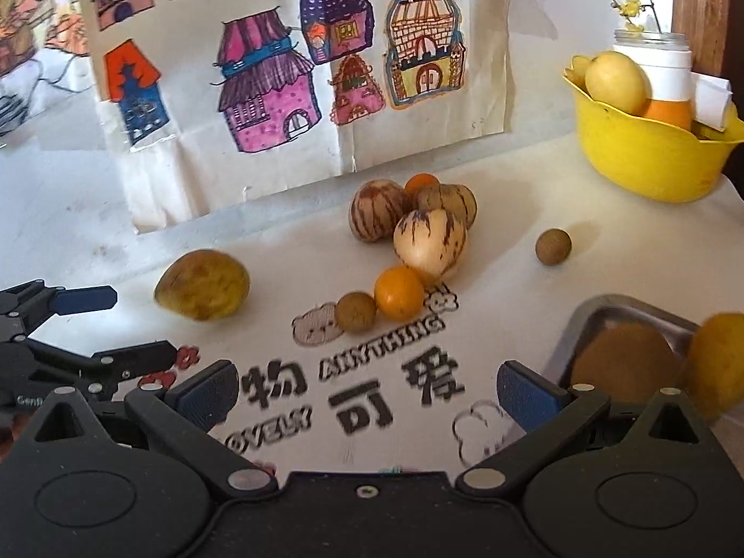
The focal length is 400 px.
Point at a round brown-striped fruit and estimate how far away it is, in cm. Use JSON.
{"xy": [382, 201], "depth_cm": 29.9}
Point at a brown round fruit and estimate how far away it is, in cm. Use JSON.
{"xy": [555, 243], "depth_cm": 27.4}
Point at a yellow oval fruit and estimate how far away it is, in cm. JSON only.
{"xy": [617, 83], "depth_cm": 25.4}
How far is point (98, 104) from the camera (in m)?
0.23
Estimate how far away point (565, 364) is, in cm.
21.0
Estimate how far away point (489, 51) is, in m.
0.33
